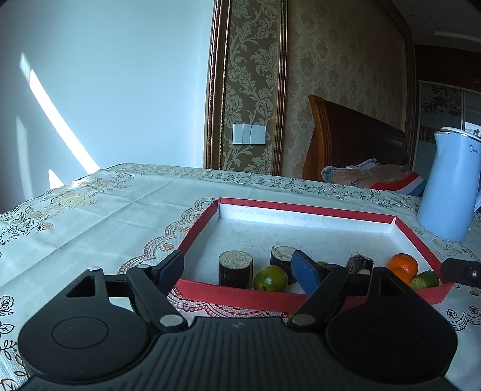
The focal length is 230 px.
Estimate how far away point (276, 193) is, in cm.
49.7
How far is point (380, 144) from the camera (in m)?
1.602
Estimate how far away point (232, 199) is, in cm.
35.5
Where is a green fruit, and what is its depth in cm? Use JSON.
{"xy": [271, 278], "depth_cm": 19.4}
